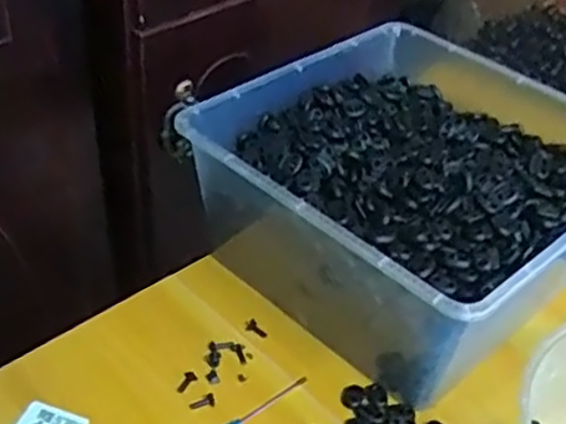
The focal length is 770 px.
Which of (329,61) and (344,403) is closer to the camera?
(344,403)

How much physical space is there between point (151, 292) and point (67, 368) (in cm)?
11.2

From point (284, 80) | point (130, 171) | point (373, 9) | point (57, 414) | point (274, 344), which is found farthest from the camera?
point (373, 9)

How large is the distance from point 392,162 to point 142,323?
0.808 ft

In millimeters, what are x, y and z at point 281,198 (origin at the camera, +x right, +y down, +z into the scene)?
(-2, -9, 561)

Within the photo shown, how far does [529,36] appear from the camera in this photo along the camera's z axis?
3.567 feet

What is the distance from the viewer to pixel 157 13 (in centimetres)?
68.1

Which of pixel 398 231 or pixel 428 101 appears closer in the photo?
pixel 398 231

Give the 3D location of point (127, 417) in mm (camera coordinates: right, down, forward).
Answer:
(-117, 155, 566)

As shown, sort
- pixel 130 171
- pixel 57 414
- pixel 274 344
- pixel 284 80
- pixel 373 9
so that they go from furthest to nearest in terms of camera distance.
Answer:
1. pixel 373 9
2. pixel 130 171
3. pixel 284 80
4. pixel 274 344
5. pixel 57 414

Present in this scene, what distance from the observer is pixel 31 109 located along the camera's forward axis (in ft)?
2.255

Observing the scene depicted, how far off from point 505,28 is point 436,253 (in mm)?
631

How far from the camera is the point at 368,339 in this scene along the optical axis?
0.630 meters

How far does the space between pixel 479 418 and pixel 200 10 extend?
431mm

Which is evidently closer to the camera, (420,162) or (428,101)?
(420,162)

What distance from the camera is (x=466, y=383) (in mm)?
619

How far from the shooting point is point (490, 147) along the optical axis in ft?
2.339

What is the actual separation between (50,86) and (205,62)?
6.23 inches

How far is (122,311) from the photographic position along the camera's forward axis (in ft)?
2.113

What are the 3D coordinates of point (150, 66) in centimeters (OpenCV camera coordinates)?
(-12.4, -13.4, 72.0)

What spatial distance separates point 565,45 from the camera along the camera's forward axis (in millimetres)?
1082

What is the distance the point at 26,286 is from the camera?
2.317 feet

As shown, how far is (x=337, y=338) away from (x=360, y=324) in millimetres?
25
